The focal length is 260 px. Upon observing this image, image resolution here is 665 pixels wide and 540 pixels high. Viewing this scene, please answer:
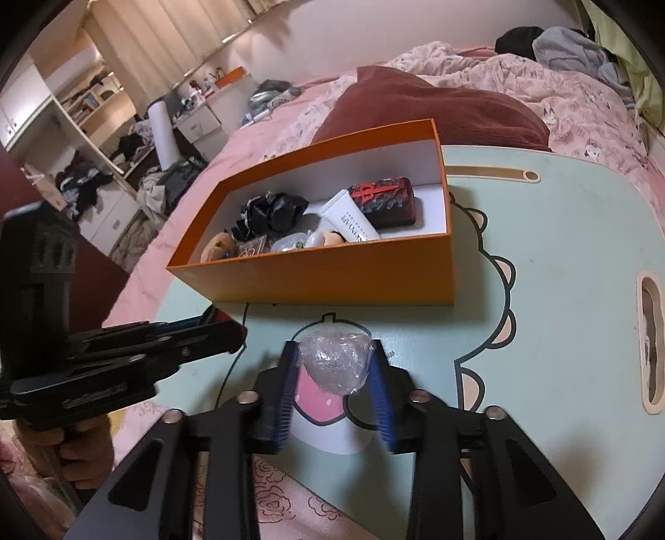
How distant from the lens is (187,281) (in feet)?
0.725

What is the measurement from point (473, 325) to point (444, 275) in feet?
0.126

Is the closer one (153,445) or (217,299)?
(153,445)

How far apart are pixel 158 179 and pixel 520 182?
1766mm

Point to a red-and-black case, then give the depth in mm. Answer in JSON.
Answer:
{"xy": [385, 199], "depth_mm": 190}

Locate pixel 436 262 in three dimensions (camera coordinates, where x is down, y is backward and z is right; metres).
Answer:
(-0.010, -0.116, 0.050)

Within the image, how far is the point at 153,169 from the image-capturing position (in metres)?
1.305

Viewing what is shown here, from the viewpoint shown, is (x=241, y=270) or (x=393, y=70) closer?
(x=241, y=270)

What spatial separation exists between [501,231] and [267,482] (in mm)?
234

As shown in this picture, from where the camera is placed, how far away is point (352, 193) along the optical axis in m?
0.205

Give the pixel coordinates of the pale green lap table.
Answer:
(561, 290)

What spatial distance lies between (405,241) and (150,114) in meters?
1.855

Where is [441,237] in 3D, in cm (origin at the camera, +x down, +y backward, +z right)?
(-1.9, -10.1, 4.6)

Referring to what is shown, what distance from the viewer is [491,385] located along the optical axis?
108 mm

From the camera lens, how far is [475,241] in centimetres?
15.8

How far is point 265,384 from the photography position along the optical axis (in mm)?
86

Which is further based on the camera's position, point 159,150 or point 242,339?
point 159,150

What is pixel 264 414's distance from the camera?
7.2 centimetres

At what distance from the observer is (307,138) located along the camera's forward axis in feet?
1.770
